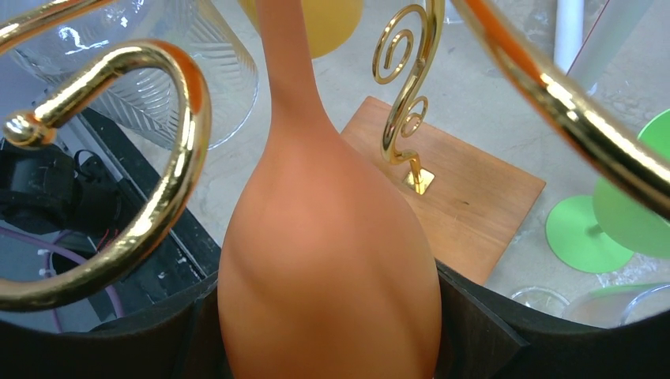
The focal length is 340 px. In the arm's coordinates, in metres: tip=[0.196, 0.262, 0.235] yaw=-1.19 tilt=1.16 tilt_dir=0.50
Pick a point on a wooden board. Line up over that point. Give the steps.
Wooden board: pixel (473, 207)
Going straight down, the gripper lands at: (337, 254)
Offset right in the picture ≈ 0.082 m
Offset up in the picture ≈ 0.074 m
Picture right, in the arm's axes = (cos(yaw), sin(yaw)) = (cos(-1.19), sin(-1.19)) = (0.372, -0.928)
Picture up, in the arm's axes = (-sin(yaw), cos(yaw)) = (0.928, 0.372)
Move = offset right × picture right + offset up × picture up = 0.082 × (0.372, -0.928) + 0.074 × (0.928, 0.372) = (0.099, -0.049) m
New position = tip + move = (0.196, 0.262) + (0.099, -0.049) = (0.295, 0.213) m
Length of the move = √(0.099² + (-0.049)²) = 0.110 m
Already lined up (within 0.02 m)? 0.110 ≥ 0.02, so no
